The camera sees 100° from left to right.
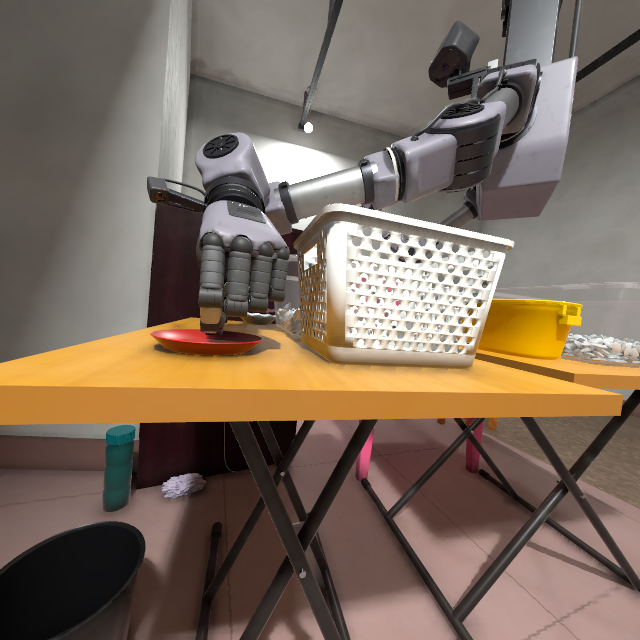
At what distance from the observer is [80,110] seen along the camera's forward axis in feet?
2.596

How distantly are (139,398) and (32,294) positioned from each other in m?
1.027

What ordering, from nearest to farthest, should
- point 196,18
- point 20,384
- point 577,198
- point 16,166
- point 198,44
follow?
point 20,384 < point 16,166 < point 196,18 < point 198,44 < point 577,198

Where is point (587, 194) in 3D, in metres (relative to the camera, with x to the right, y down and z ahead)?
(2.425, -1.138, 2.427)

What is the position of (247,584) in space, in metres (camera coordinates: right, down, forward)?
(-0.147, 0.535, 0.542)

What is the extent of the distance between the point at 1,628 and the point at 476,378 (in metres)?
0.702

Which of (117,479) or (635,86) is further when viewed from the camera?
(635,86)

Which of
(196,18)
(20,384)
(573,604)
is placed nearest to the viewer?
(20,384)

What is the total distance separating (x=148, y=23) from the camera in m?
0.800

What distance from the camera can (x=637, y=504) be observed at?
0.931 metres

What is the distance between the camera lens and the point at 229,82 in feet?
8.596

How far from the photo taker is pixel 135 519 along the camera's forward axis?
2.203ft

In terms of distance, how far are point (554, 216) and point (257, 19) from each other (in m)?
3.144

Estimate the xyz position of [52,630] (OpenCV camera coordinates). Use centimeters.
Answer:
(-42.7, 49.6, 42.8)

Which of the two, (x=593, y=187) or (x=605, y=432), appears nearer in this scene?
(x=605, y=432)

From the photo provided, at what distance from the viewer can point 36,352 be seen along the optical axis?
0.808 metres

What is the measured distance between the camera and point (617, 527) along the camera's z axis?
2.651 ft

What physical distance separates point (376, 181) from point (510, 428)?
5.736ft

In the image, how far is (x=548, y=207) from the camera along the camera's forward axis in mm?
2743

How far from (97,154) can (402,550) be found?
137.8 cm

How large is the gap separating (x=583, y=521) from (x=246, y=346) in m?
1.207

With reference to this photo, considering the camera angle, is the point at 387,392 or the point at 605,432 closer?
the point at 387,392

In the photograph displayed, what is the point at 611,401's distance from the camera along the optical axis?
0.219m
